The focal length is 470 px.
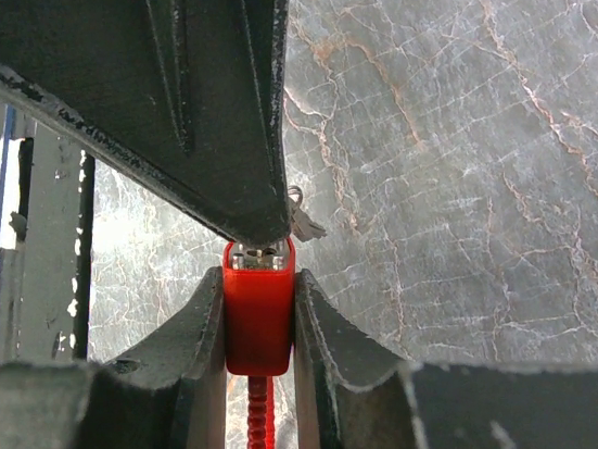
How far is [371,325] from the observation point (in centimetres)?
19.7

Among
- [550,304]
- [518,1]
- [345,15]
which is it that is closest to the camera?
[550,304]

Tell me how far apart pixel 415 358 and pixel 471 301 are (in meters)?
0.031

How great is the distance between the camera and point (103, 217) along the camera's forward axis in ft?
0.814

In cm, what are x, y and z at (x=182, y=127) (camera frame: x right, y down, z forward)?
(-2.4, -2.0, 9.5)

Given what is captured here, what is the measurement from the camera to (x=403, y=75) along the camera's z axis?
0.216 m

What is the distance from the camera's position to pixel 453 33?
213mm

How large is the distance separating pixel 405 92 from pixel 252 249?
0.126 meters

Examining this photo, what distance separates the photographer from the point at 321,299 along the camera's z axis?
0.111 m

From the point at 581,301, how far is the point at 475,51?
4.37 inches

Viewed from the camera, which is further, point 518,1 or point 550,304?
point 518,1

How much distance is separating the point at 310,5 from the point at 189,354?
208mm

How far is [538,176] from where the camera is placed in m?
0.191

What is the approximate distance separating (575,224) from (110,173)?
22.2 cm

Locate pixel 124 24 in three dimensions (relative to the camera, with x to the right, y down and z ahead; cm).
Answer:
(-3.2, -3.6, 8.3)

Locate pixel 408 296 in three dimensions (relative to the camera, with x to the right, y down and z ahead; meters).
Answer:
(0.044, 0.029, 0.195)

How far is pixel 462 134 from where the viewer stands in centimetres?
20.3

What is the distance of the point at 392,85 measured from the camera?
0.216m

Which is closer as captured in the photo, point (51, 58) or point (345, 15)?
point (51, 58)

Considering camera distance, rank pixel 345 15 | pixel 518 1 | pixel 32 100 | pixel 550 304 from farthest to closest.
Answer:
pixel 345 15, pixel 518 1, pixel 550 304, pixel 32 100

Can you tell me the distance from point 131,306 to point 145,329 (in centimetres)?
1.5

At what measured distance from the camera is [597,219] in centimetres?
18.2

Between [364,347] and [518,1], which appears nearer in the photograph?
[364,347]
